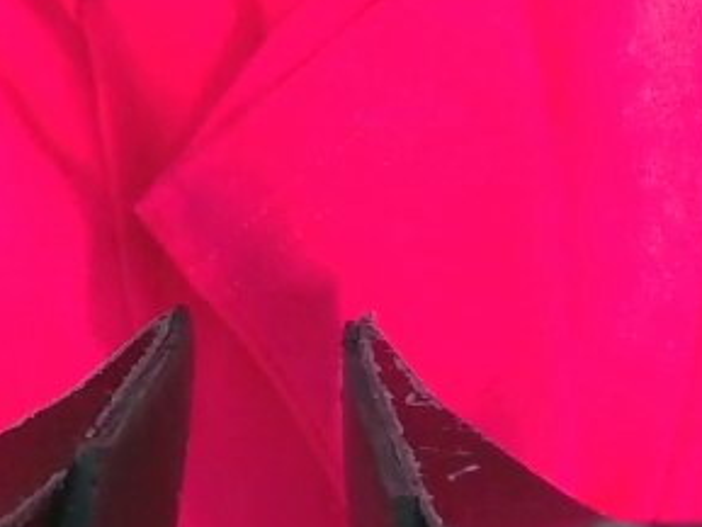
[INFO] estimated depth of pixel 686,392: 17.6 centimeters
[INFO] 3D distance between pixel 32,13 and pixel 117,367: 8.1 centimeters
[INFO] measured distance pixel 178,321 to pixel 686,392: 9.4 centimeters
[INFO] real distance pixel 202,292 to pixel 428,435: 8.0 centimeters
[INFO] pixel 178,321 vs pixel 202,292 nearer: pixel 178,321
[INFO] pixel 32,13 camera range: 16.7 centimeters
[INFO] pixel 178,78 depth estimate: 17.5 centimeters
